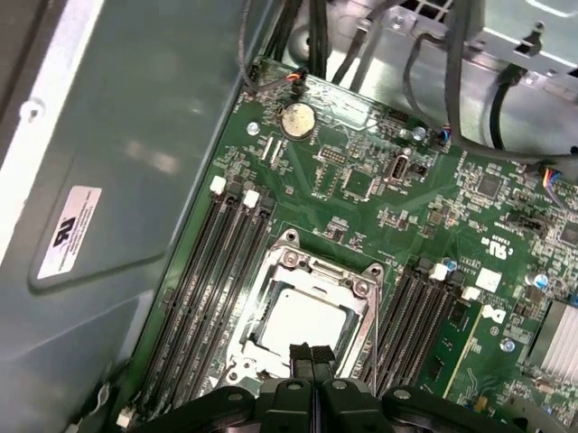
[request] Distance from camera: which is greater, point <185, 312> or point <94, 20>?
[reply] Point <185, 312>
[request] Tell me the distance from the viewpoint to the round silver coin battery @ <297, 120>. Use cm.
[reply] Roughly 21.3 cm
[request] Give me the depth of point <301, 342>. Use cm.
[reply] Roughly 21.2 cm
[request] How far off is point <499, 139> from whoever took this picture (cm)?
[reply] Roughly 21.8 cm
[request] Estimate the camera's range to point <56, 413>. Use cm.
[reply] Roughly 16.3 cm
